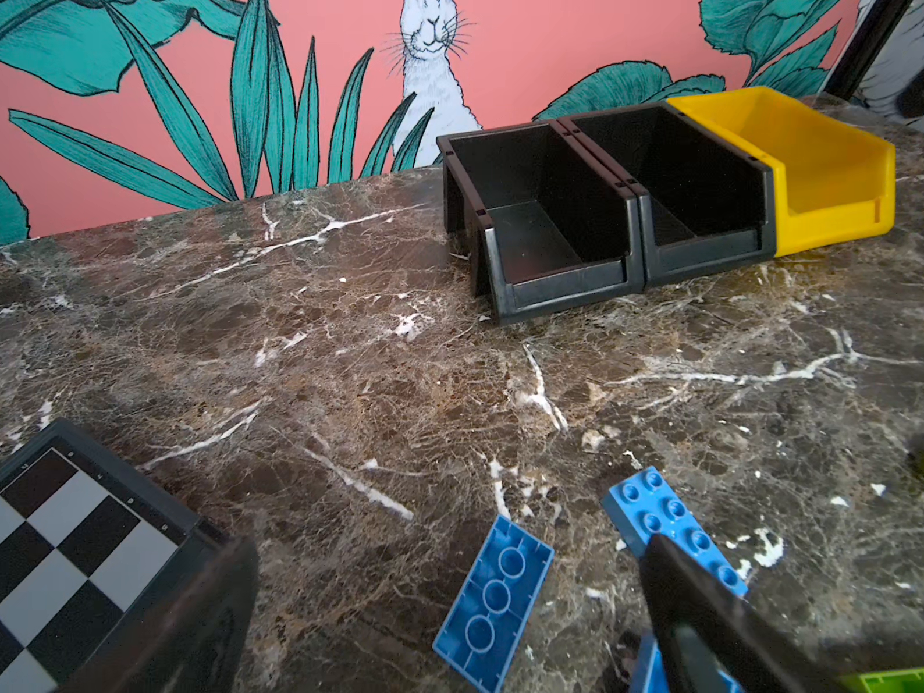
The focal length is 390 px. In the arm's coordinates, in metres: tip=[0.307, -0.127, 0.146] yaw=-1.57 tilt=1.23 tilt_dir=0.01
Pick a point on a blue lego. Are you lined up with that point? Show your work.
Blue lego: pixel (484, 624)
Going straight down, the gripper lands at: (448, 640)
Gap right in the image ≈ 0.017 m
Gap up in the image ≈ 0.005 m
Image right, in the arm's axes = (cos(yaw), sin(yaw)) = (cos(-1.57), sin(-1.57)) = (0.001, -1.000)
Image up, in the arm's axes = (-sin(yaw), cos(yaw)) = (1.000, 0.001)
Move = gap right × image right + gap up × image up = 0.017 × (0.001, -1.000) + 0.005 × (1.000, 0.001) = (0.005, -0.017) m
New position = tip + move = (0.307, -0.127) + (0.005, -0.017) = (0.312, -0.144) m
Distance to move = √(0.005² + (-0.017)²) = 0.018 m
Lined up (within 0.02 m)? 0.018 < 0.02, so yes
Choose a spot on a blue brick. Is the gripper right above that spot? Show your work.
Blue brick: pixel (644, 507)
Going straight down, the gripper lands at: (448, 640)
Gap right in the image ≈ 0.107 m
Gap up in the image ≈ 0.052 m
Image right, in the arm's axes = (cos(yaw), sin(yaw)) = (cos(-1.57), sin(-1.57)) = (0.001, -1.000)
Image up, in the arm's axes = (-sin(yaw), cos(yaw)) = (1.000, 0.001)
Move = gap right × image right + gap up × image up = 0.107 × (0.001, -1.000) + 0.052 × (1.000, 0.001) = (0.052, -0.107) m
New position = tip + move = (0.307, -0.127) + (0.052, -0.107) = (0.359, -0.234) m
Distance to move = √(0.052² + (-0.107)²) = 0.119 m
Lined up (within 0.02 m)? 0.119 ≥ 0.02, so no
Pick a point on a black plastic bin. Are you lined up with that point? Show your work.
Black plastic bin: pixel (543, 214)
Going straight down, the gripper lands at: (448, 640)
Gap right in the image ≈ 0.107 m
Gap up in the image ≈ 0.338 m
Image right, in the arm's axes = (cos(yaw), sin(yaw)) = (cos(-1.57), sin(-1.57)) = (0.001, -1.000)
Image up, in the arm's axes = (-sin(yaw), cos(yaw)) = (1.000, 0.001)
Move = gap right × image right + gap up × image up = 0.107 × (0.001, -1.000) + 0.338 × (1.000, 0.001) = (0.338, -0.107) m
New position = tip + move = (0.307, -0.127) + (0.338, -0.107) = (0.645, -0.234) m
Distance to move = √(0.338² + (-0.107)²) = 0.355 m
Lined up (within 0.02 m)? 0.355 ≥ 0.02, so no
